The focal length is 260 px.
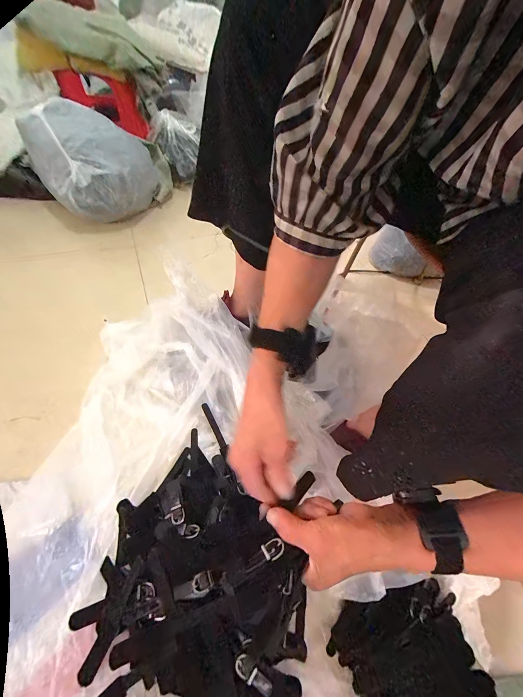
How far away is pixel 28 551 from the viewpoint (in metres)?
0.32

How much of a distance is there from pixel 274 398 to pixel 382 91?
242mm

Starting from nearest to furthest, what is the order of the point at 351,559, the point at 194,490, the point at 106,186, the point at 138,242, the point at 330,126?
the point at 330,126 < the point at 351,559 < the point at 194,490 < the point at 106,186 < the point at 138,242

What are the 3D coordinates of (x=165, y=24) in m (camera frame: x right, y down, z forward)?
(-0.301, -1.018, 0.817)

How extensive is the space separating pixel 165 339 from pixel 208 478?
244mm

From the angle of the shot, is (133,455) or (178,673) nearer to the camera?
(178,673)

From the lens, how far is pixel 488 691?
28.3 centimetres

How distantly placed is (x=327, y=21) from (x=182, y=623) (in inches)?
21.76

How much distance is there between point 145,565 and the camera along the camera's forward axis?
0.982 feet

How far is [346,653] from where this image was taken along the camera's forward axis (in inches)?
12.18

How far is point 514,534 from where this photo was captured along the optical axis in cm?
20.8

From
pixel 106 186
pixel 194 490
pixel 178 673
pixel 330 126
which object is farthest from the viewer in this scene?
pixel 106 186

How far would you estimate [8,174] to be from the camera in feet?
2.50

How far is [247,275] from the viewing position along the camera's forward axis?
44.6 centimetres

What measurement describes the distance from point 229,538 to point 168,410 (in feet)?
0.70

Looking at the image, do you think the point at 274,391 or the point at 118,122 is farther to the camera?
the point at 118,122

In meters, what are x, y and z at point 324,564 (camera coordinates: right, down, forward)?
(0.055, 0.189, 0.229)

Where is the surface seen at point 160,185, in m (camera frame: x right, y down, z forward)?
(-0.289, -0.467, 0.748)

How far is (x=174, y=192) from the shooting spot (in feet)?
2.59

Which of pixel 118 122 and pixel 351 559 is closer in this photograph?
pixel 351 559

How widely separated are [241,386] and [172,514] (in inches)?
7.30

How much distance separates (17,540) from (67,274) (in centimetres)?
63.2

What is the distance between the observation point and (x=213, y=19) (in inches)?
33.16
